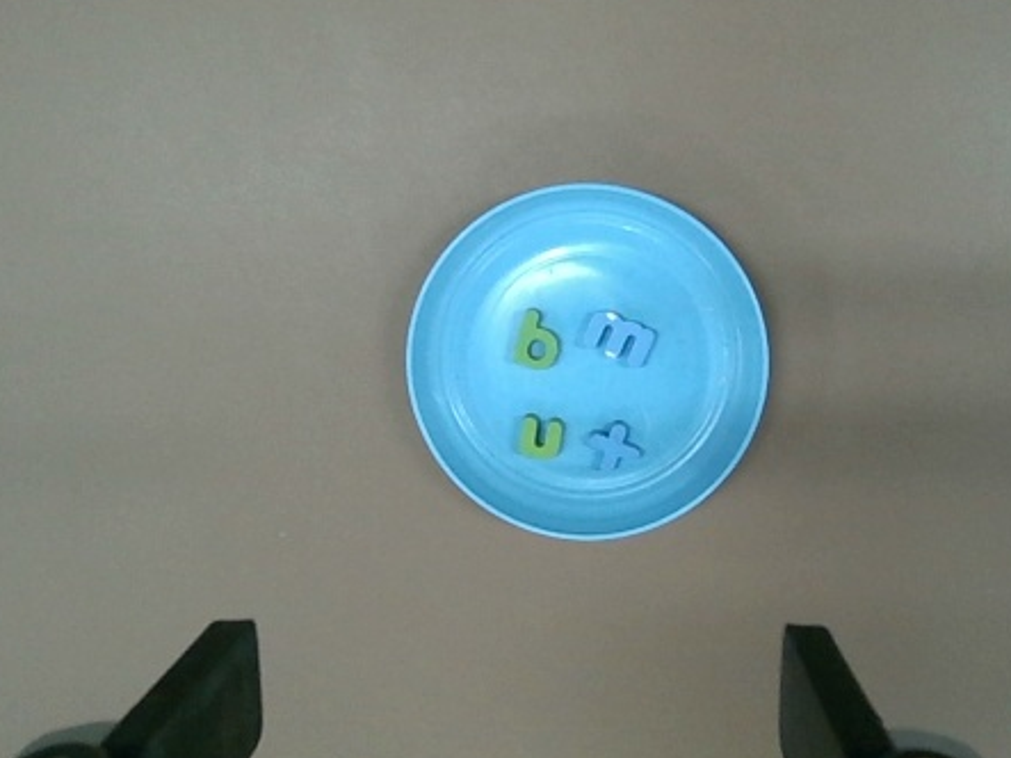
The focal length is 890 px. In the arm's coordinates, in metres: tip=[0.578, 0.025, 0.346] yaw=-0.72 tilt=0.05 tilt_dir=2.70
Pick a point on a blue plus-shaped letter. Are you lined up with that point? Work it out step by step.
Blue plus-shaped letter: at (610, 444)
Where the gripper would land: (589, 386)
Gap right in the image ≈ 0.012 m
Gap up in the image ≈ -0.033 m
Image right, in the arm's axes = (cos(yaw), sin(yaw)) = (cos(-0.72), sin(-0.72)) = (0.752, -0.659)
Image up, in the arm's axes = (-sin(yaw), cos(yaw)) = (0.659, 0.752)
Move = gap right * image right + gap up * image up = 0.012 * (0.752, -0.659) + (-0.033) * (0.659, 0.752) = (-0.013, -0.033) m
Target = tip + move = (0.578, 0.025) + (-0.013, -0.033) = (0.565, -0.008) m
Distance to move = sqrt((-0.013)^2 + (-0.033)^2) = 0.035 m
Lined up (within 0.02 m)? 0.035 >= 0.02, so no
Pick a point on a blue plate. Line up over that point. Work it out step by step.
Blue plate: at (592, 359)
Where the gripper would land: (589, 386)
Gap right in the image ≈ 0.002 m
Gap up in the image ≈ 0.015 m
Image right, in the arm's axes = (cos(yaw), sin(yaw)) = (cos(-0.72), sin(-0.72)) = (0.752, -0.659)
Image up, in the arm's axes = (-sin(yaw), cos(yaw)) = (0.659, 0.752)
Move = gap right * image right + gap up * image up = 0.002 * (0.752, -0.659) + 0.015 * (0.659, 0.752) = (0.011, 0.010) m
Target = tip + move = (0.578, 0.025) + (0.011, 0.010) = (0.589, 0.035) m
Distance to move = sqrt(0.011^2 + 0.010^2) = 0.015 m
Lined up to begin with (within 0.02 m)? 0.015 < 0.02, so yes
